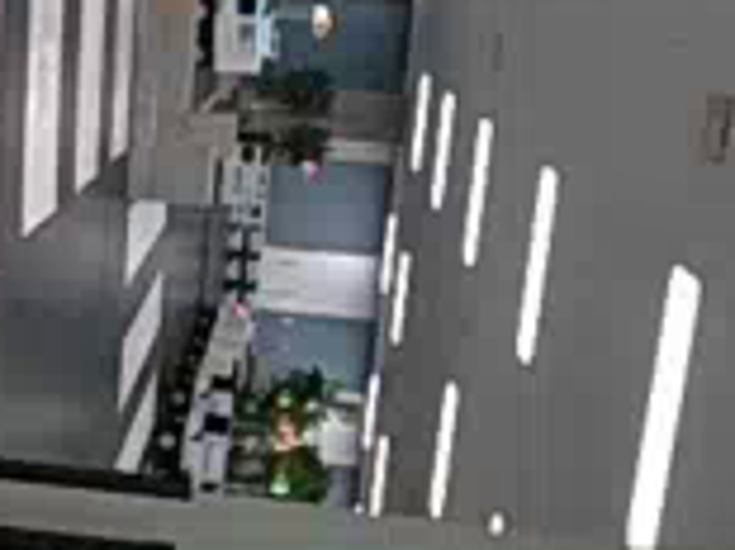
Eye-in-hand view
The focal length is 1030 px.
Query: How big is the depth gap between the surface at <211, 386> and the surface at <192, 2>? [feet] Round it.
Result: around 10 feet
Query: How big is the depth gap between the surface at <609, 348> and the surface at <666, 357>? [feet] Round it.
Result: around 3 feet
Query: How big is the depth gap between the surface at <301, 452> and the surface at <509, 376>? [feet] Round it.
Result: around 12 feet
Query: What's the z-distance of the surface at <618, 310> from the camera? [feet] Round it.
Result: around 17 feet
Query: What is the distance between the surface at <666, 357> and the surface at <609, 348>, measured point to point? [feet] Round it.
Result: around 3 feet
Query: If you stretched a string from the surface at <192, 2> straight to the surface at <618, 310>, how long would it be? [feet] Round it.
Result: around 13 feet
